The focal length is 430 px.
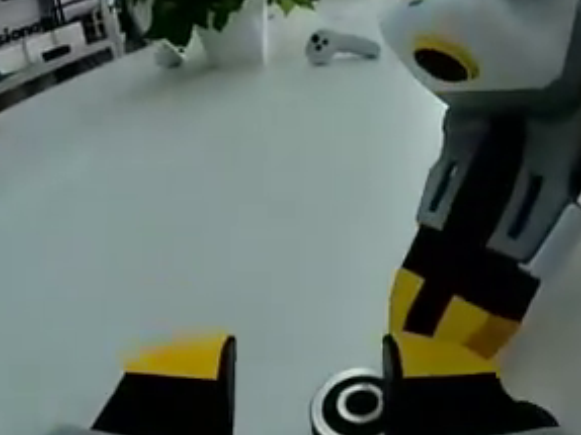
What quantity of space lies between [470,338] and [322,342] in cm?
8.6

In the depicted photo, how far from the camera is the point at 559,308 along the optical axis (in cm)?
19.7

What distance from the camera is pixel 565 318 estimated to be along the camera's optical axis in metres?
0.190

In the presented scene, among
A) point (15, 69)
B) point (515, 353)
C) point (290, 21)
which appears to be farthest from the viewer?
point (15, 69)

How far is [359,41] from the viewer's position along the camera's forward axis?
0.669 metres

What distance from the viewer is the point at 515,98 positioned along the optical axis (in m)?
0.143

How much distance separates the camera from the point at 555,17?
116 mm

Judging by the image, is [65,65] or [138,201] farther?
[65,65]

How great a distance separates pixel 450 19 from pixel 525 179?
6.8 cm

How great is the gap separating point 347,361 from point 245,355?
0.053 m

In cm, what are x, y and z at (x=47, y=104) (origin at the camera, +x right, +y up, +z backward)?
(-55.0, 22.8, -82.4)

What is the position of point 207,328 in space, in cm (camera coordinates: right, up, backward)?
(-4.8, -6.5, -23.8)

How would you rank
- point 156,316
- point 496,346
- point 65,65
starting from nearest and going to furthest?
point 496,346, point 156,316, point 65,65

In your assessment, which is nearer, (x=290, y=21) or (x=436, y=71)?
(x=436, y=71)

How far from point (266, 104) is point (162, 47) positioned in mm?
468

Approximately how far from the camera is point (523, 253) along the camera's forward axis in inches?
5.53

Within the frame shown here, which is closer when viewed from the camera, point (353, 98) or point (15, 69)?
point (353, 98)

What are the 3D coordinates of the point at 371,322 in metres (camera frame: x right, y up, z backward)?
(0.042, -0.058, -0.223)

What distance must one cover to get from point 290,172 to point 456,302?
24.3cm

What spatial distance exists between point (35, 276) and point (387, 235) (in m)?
0.273

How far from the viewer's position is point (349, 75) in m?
0.605

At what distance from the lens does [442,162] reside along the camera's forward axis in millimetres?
193

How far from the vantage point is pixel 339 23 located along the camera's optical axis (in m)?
1.033
